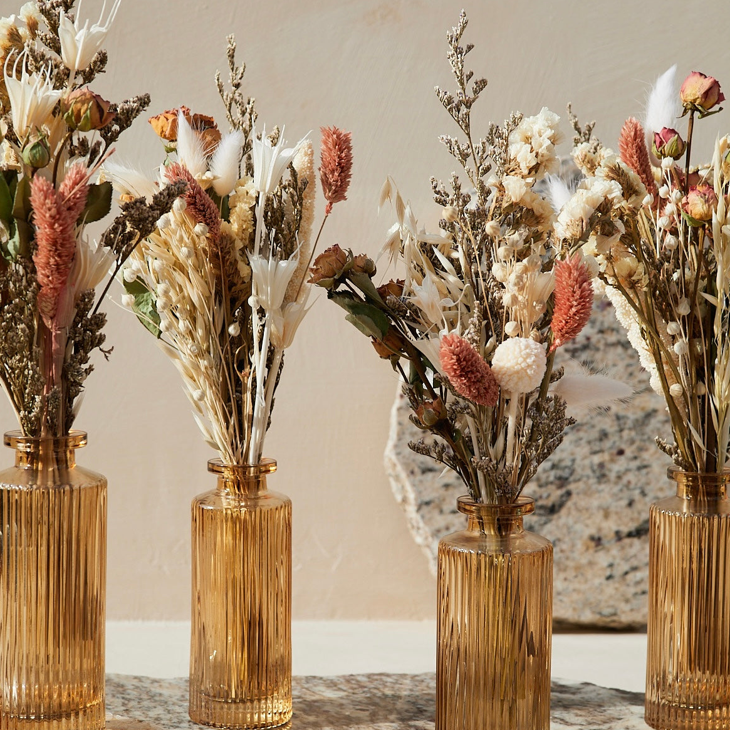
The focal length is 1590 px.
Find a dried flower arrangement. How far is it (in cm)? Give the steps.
Location: (481, 301)
Edges: (464, 13), (495, 502)
Span in the image = sqrt((495 - 464)**2 + (502 - 13)**2) = 490 px
True span ~ 20.7 cm
Distance = focal length * true span / span in the image = 1590 * 20.7 / 490 = 67.2 cm
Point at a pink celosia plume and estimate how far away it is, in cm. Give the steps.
Location: (57, 234)
Edges: (47, 323), (73, 165)
Span in the image = sqrt((73 - 47)**2 + (323 - 165)**2) = 160 px
True span ~ 6.5 cm
Distance = focal length * true span / span in the image = 1590 * 6.5 / 160 = 64.6 cm
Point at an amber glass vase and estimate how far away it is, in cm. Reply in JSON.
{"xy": [43, 601], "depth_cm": 67.9}
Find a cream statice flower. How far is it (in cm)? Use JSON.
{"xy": [7, 46], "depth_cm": 68.1}
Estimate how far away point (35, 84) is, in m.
0.664
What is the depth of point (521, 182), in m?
0.656
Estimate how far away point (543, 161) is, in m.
0.666
